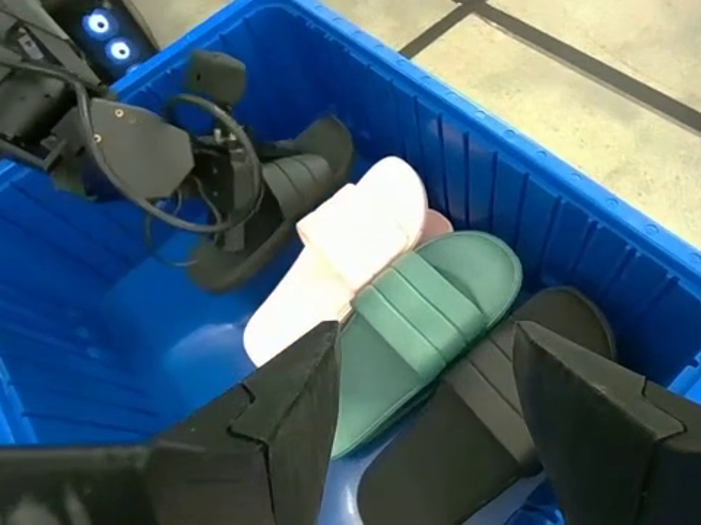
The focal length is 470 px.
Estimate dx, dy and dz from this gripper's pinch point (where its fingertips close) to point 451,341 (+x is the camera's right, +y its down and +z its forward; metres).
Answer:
(0.061, 0.046, 0.268)

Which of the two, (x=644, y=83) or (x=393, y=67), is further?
(x=644, y=83)

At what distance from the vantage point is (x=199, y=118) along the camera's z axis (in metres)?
0.484

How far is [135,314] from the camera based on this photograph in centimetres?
61.4

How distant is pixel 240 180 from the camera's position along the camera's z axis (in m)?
0.411

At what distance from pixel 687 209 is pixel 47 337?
160.5 cm

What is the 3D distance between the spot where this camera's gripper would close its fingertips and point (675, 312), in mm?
284

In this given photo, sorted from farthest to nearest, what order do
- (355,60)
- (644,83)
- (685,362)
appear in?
(644,83) > (355,60) > (685,362)

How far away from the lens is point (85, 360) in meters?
0.507

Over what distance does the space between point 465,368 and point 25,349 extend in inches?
14.71

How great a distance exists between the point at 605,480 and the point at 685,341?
304mm

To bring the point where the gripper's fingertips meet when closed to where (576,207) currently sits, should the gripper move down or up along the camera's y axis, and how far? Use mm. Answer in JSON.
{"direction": "up", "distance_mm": 58}

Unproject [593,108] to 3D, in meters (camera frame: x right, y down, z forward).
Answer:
(0.861, -0.546, 1.602)

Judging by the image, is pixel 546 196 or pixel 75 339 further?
pixel 75 339

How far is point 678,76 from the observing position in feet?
5.162

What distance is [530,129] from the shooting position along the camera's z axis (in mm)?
1631

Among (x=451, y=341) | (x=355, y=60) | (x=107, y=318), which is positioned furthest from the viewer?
(x=107, y=318)

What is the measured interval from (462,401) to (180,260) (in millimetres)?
419

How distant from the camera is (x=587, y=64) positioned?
168.9 centimetres

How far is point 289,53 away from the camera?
56.5 cm

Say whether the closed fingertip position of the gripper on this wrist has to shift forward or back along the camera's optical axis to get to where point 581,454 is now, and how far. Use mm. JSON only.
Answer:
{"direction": "back", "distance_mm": 33}

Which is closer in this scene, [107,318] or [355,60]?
[355,60]

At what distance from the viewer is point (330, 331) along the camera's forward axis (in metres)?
0.098

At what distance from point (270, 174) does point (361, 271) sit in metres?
0.134

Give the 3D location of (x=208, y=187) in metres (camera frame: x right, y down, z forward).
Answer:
(-0.124, -0.066, 0.432)

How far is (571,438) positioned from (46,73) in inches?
15.62

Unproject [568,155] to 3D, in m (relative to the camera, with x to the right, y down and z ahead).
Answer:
(0.740, -0.364, 1.546)
